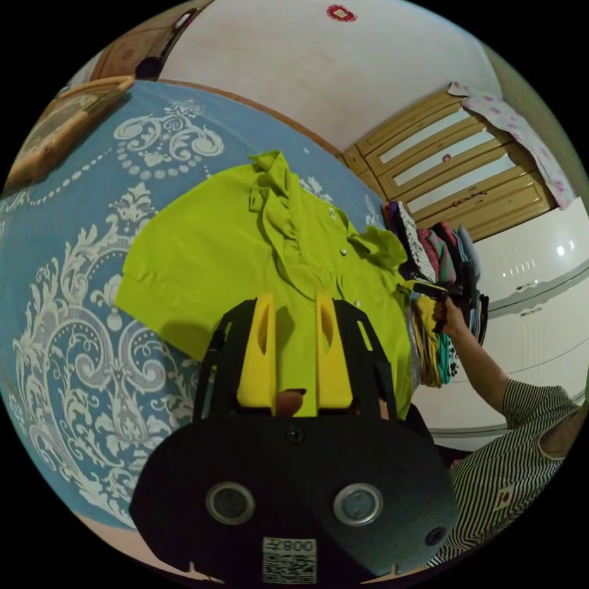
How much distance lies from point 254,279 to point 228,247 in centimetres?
6.8

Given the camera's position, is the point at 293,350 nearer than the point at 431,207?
Yes

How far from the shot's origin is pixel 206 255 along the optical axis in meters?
0.248

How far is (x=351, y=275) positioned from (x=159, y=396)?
1.629ft

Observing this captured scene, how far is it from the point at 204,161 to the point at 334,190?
464mm

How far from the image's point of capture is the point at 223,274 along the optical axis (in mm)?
259

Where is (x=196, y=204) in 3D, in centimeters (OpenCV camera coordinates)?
(-16.3, -15.1, 25.0)

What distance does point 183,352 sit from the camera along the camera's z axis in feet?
0.669

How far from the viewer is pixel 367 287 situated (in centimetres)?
52.4

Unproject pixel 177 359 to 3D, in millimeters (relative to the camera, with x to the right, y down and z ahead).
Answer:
(-155, 85, 196)

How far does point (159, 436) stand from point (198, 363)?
120 mm

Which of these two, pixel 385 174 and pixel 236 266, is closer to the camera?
pixel 236 266

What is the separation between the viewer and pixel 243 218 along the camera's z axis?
0.299 metres

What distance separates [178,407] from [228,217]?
0.994 feet

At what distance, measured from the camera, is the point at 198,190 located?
0.830 ft

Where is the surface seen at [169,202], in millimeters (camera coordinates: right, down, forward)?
(-211, -157, 235)

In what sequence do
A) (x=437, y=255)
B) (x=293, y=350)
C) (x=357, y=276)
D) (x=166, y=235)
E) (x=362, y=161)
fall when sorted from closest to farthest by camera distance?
(x=166, y=235) → (x=293, y=350) → (x=357, y=276) → (x=437, y=255) → (x=362, y=161)

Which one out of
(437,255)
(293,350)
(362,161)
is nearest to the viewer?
(293,350)

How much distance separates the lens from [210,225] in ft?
0.843

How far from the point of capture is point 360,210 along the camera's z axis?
69.7 cm

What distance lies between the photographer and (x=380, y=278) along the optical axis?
58.8 cm

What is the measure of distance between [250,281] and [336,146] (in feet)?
9.846

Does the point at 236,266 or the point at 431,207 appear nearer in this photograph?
the point at 236,266
